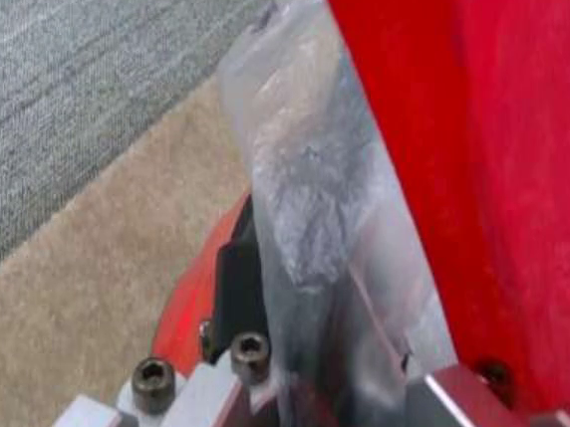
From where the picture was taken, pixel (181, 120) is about 56.6 centimetres away.
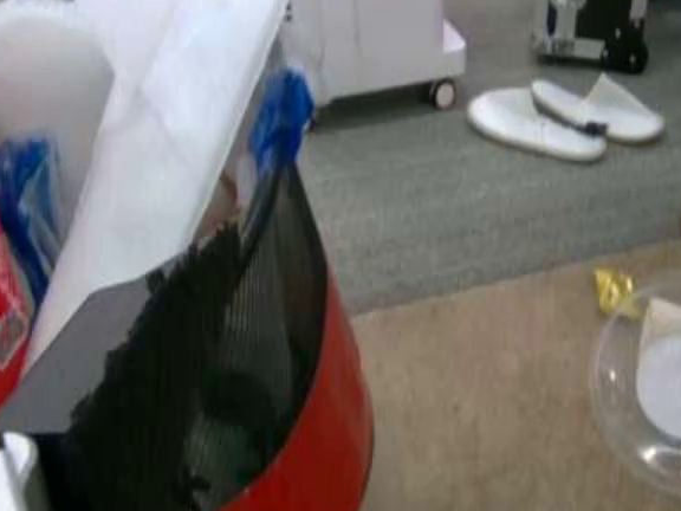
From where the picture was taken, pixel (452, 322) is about 71.4 centimetres away.
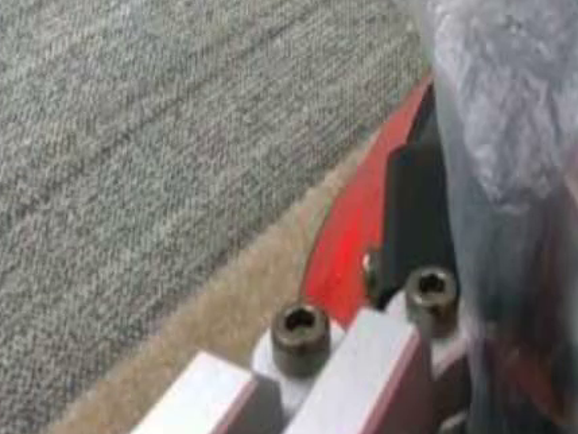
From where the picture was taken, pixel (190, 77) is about 50.4 centimetres away.
